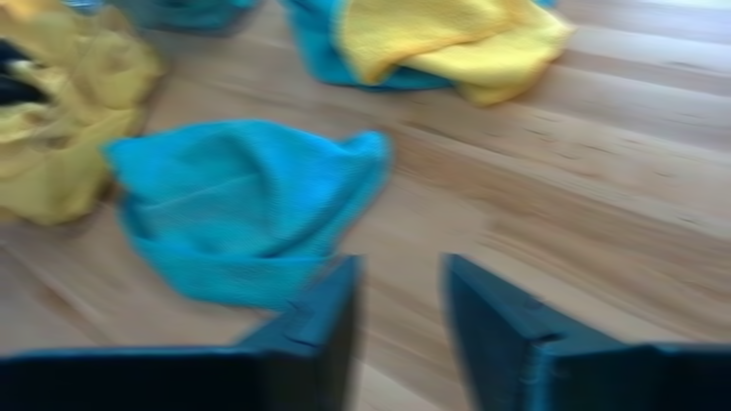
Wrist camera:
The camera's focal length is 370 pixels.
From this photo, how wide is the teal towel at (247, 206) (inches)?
5.9 inches

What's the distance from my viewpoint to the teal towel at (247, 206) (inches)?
11.7 inches

